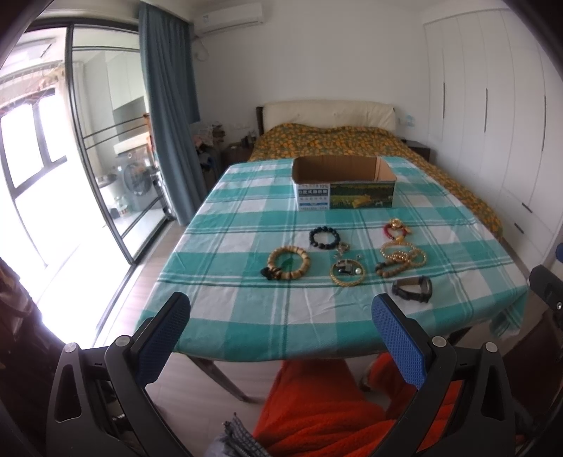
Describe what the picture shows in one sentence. A gripper's dark fingers reach into view in a bedroom where a cloth-covered table holds a cardboard box and several bracelet-like loops, with a bed and white wardrobes behind it.
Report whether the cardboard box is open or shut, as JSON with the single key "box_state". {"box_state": "open"}
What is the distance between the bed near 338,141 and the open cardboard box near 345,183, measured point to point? about 189.4 cm
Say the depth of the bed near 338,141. about 214.6 cm
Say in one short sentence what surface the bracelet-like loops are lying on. They are lying on a table covered with a teal and white checked cloth.
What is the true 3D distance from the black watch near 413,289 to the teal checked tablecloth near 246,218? about 44.2 cm
